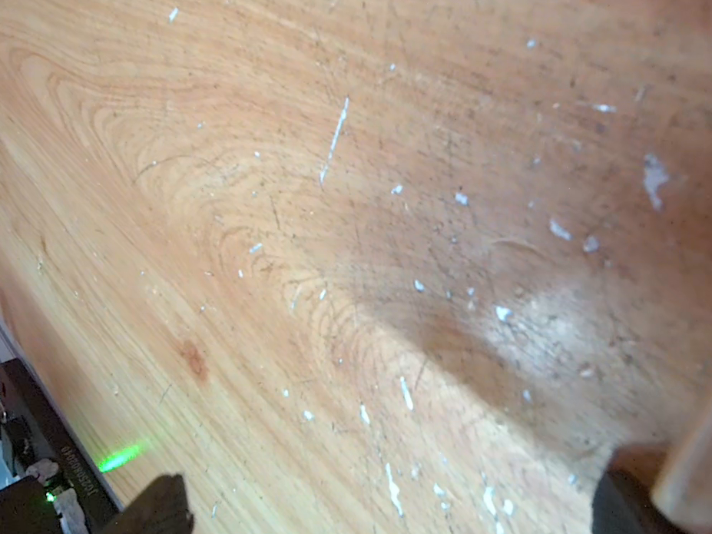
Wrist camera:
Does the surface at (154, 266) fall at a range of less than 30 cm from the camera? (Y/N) Y
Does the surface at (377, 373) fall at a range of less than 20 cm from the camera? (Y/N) Y
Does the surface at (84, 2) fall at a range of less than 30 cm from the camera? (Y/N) Y
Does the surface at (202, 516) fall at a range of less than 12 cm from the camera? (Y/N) N
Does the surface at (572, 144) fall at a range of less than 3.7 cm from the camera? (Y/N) N
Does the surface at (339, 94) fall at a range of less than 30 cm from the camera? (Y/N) Y
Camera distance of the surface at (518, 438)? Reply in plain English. I'd estimate 11 cm.
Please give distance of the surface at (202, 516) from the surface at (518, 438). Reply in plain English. About 15 cm, straight-line.
